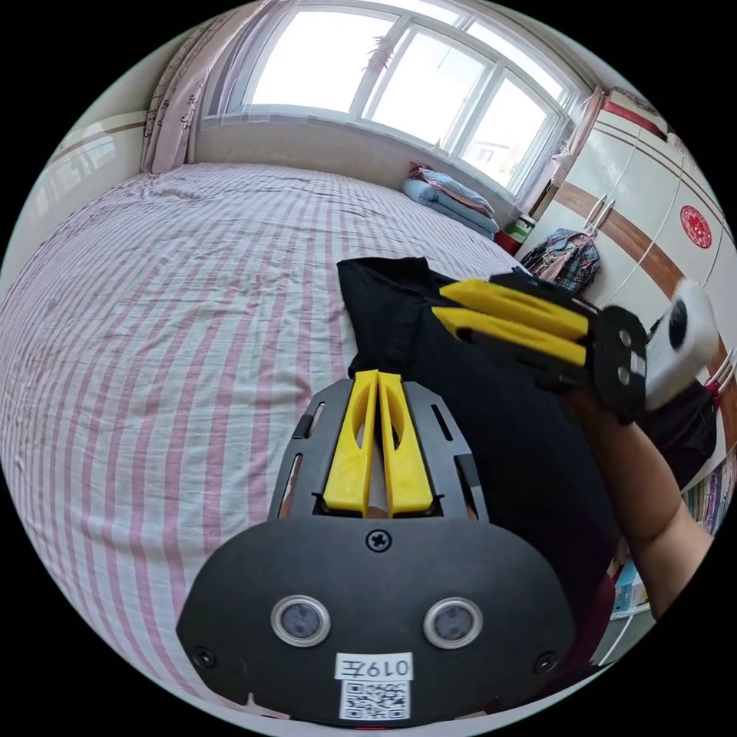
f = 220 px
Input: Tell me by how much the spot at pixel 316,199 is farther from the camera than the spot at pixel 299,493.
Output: roughly 608 millimeters
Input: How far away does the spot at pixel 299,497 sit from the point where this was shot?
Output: roughly 62 millimeters
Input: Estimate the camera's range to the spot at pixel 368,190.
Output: roughly 1094 millimeters
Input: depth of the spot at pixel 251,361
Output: roughly 235 millimeters
